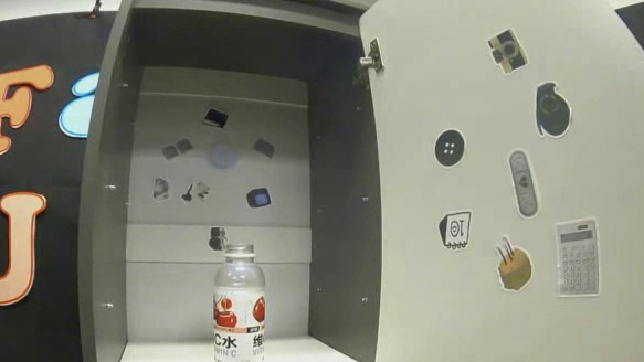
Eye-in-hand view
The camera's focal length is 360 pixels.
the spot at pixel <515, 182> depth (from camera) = 10.6 inches.
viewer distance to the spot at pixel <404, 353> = 14.0 inches.
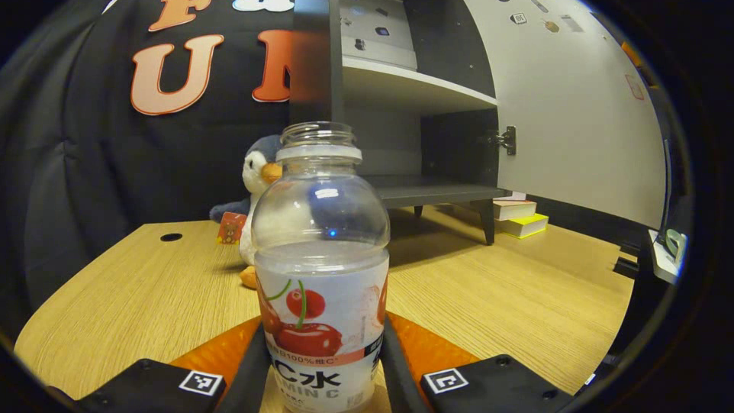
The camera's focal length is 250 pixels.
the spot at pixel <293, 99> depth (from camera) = 18.0 inches.
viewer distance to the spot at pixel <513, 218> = 21.1 inches.
